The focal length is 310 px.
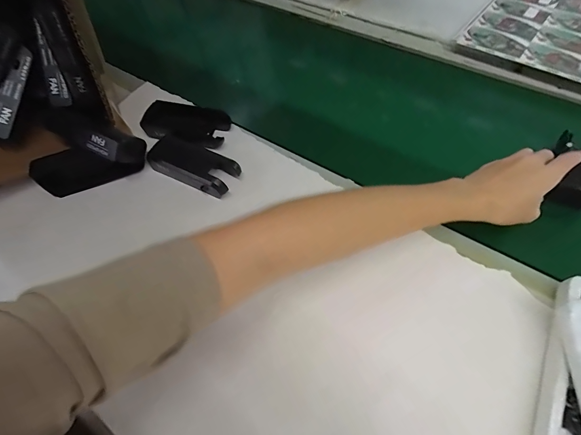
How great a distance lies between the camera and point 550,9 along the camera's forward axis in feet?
1.80

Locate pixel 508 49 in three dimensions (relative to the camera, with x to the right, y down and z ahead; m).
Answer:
(0.338, -0.261, 0.483)

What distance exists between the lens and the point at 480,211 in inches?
11.32

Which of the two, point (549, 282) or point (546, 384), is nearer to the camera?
point (546, 384)

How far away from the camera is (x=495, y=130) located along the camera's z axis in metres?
0.42

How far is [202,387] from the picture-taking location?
262 millimetres

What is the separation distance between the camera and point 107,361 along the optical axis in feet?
0.54

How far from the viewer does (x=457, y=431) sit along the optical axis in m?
0.24

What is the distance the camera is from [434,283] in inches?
11.00

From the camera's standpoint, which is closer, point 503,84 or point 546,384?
point 546,384

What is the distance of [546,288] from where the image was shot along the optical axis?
0.951ft

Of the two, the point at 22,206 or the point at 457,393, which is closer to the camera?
the point at 457,393

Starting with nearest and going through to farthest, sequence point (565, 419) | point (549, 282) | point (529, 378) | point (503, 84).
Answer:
point (565, 419) < point (529, 378) < point (549, 282) < point (503, 84)

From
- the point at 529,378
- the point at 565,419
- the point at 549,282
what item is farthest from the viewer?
the point at 549,282

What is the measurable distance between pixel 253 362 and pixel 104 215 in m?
0.28

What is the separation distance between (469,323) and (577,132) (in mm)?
311

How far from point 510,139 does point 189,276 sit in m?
0.43

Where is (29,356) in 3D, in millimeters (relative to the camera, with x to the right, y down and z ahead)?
(-118, 63, 141)

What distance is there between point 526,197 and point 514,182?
0.74 inches

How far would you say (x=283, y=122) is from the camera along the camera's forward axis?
539 mm

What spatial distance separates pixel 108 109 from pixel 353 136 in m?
0.32

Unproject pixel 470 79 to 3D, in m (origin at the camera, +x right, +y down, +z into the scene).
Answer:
(0.264, -0.203, 0.457)

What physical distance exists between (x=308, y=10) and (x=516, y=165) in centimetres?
51.6
